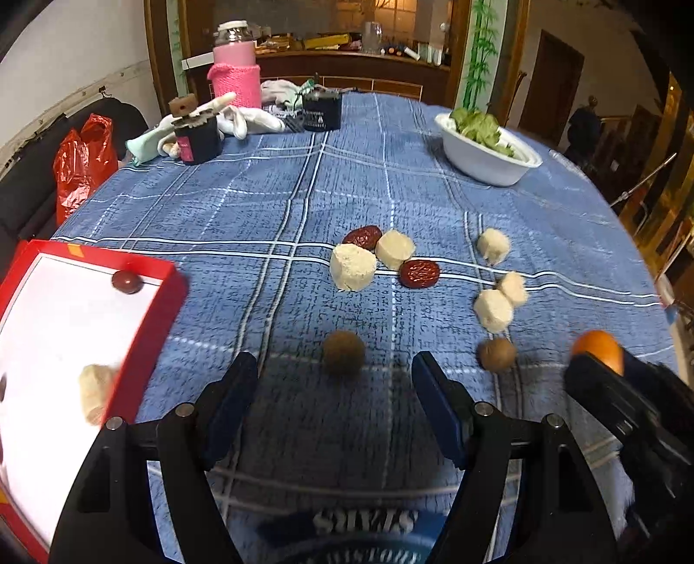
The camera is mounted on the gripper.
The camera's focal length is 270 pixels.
Robot gripper fingers open to 6 centimetres: is the brown fruit at (344,358) narrow enough to fit between them? Answer yes or no.
yes

Which way must the date move to be centred horizontally in the photo, right or left?
right

Where the brown fruit at (344,358) currently is, that's where the red tray at (152,313) should go; what's the move in the camera's left/right, up/down and forward/back directions? Give it in cm.
right: 10.9 centimetres, down: 2.1 centimetres, forward: 0.5 centimetres

